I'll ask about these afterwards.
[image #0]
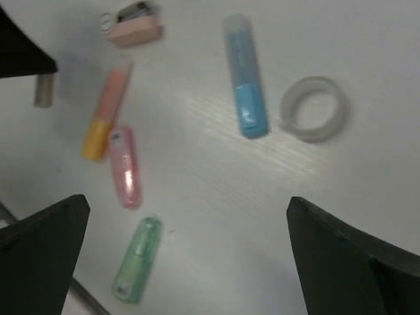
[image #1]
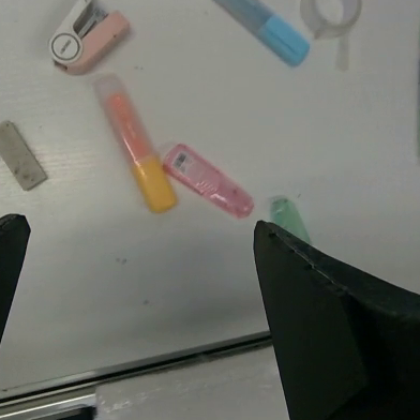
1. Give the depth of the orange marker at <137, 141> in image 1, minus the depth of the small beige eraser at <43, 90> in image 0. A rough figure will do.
-6 cm
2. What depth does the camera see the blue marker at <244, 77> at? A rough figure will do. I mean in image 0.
around 32 cm
